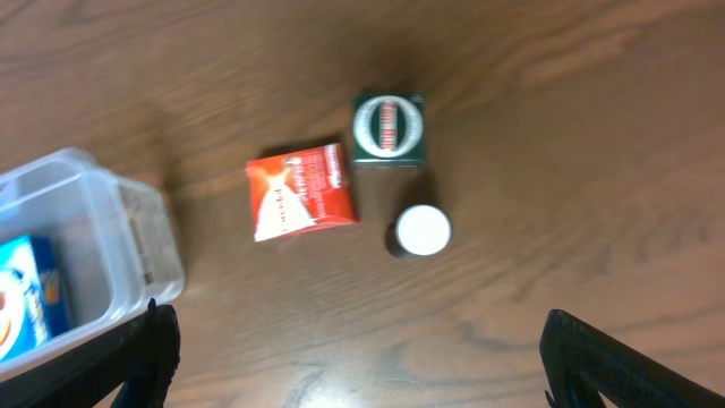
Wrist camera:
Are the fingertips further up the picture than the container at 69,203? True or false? false
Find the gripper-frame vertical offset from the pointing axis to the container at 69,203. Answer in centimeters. 7.2 down
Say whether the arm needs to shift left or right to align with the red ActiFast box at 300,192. left
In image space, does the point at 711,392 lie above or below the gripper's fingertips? below
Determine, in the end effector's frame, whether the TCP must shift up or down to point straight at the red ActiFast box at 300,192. down
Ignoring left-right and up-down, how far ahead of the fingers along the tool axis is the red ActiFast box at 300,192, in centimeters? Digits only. 21.7
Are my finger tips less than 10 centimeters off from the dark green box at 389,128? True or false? false
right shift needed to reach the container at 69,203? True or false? false
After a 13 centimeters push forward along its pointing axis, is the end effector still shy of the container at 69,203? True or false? true
